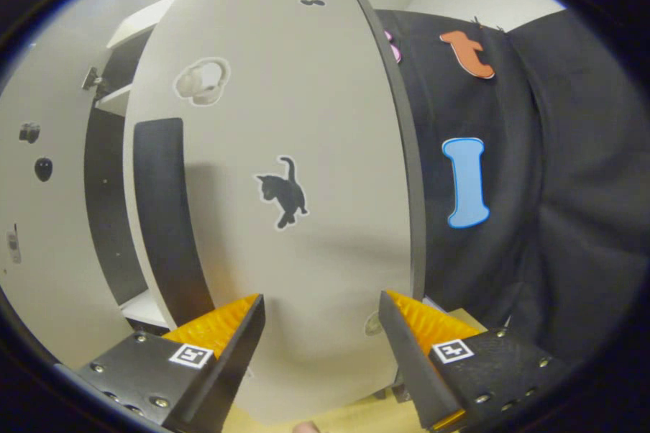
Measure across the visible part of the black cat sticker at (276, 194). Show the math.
Physical size ≈ 3.2 cm
Edge pixels: (262, 199), (301, 186)
Size in pixels = √((301 - 262)² + (199 - 186)²) = 41 px
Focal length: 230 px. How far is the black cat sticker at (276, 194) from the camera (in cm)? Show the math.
Distance from the camera = focal length · physical size / size in pixels = 230 · 3.2 / 41 = 18.0 cm
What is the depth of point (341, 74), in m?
0.188
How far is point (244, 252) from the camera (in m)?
0.164
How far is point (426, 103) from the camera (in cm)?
60.1
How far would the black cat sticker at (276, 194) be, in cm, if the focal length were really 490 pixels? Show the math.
Distance from the camera = focal length · physical size / size in pixels = 490 · 3.2 / 41 = 38.2 cm
